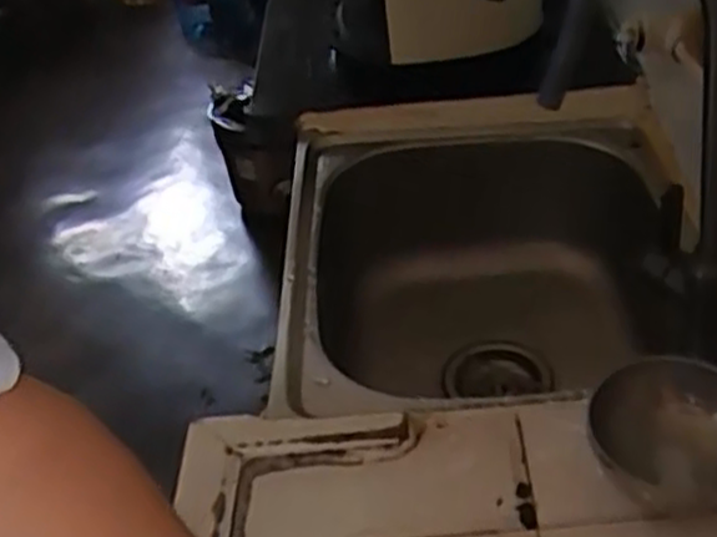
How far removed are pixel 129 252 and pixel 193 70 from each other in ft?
2.381

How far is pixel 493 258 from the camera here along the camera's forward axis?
99.3 centimetres

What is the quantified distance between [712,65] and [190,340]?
4.840 feet

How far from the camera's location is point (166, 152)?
2.379 metres

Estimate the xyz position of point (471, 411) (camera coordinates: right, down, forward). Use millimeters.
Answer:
(81, 102, 646)

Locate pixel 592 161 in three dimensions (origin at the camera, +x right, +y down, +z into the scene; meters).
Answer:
(0.245, -0.112, 0.932)

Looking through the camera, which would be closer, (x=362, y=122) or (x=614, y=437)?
(x=614, y=437)

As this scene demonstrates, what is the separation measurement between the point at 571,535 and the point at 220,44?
8.212 ft

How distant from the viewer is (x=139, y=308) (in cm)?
205.1

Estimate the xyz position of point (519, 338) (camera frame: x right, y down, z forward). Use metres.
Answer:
(0.169, 0.074, 0.946)

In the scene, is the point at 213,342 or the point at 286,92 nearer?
the point at 286,92

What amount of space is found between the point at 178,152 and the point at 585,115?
156.8cm

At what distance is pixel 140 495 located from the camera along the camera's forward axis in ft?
0.987

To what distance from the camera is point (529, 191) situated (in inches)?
37.18

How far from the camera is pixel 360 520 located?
583 millimetres

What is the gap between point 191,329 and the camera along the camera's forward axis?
6.408 feet

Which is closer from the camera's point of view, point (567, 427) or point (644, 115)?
point (567, 427)

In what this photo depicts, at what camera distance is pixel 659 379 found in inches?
22.43

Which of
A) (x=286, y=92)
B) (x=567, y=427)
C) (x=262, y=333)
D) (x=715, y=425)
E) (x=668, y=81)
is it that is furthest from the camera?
(x=262, y=333)

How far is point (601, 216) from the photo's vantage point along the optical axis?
0.926 metres

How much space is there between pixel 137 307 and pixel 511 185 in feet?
4.204

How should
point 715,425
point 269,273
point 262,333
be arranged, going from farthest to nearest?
1. point 269,273
2. point 262,333
3. point 715,425

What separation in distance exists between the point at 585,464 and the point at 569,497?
0.027 m
